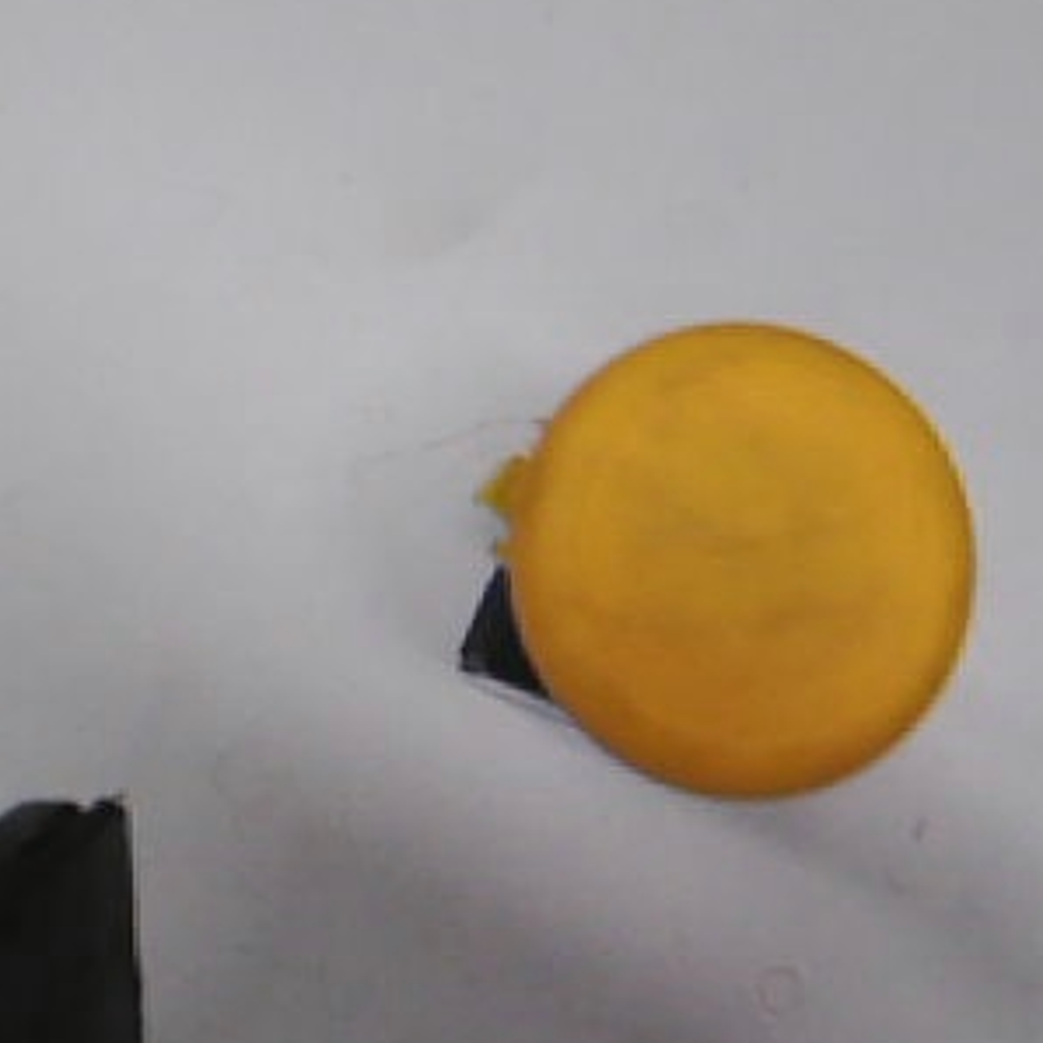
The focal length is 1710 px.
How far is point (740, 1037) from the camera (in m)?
0.207
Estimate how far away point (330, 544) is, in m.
0.209
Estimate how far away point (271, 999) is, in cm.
19.9
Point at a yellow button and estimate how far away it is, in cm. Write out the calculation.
Location: (743, 554)
Endpoints: (540, 434), (944, 685)
Apparent size = √((944 − 540)² + (685 − 434)²) = 476 px
Real size ≈ 3.9 cm
Depth = focal length × real size / apparent size = 1710 × 3.9 / 476 = 14.0 cm
